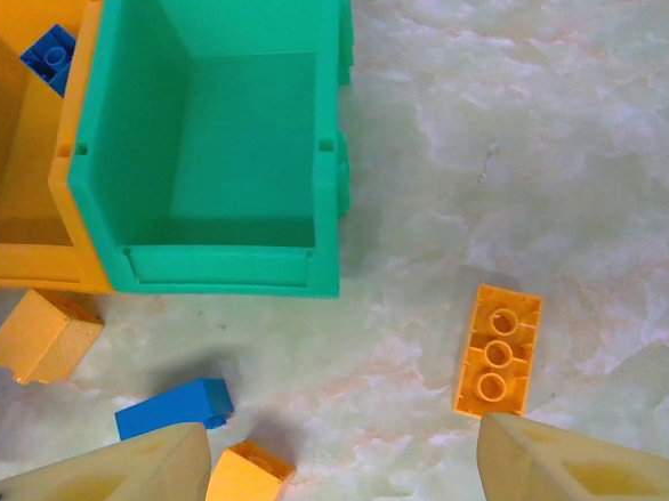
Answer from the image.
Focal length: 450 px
Distance between end-effector fingertips and the blue lego at x=200, y=401? Reply in plain English. Answer: 0.14m away.
Distance between end-effector fingertips and the orange-yellow lego at x=505, y=322? Reply in plain English. Answer: 0.15m away.
Distance between end-effector fingertips and the yellow brick at x=42, y=339? Reply in plain English. Answer: 0.21m away.
Distance between end-effector fingertips and the orange container at x=27, y=252? Reply in plain English. Answer: 0.22m away.
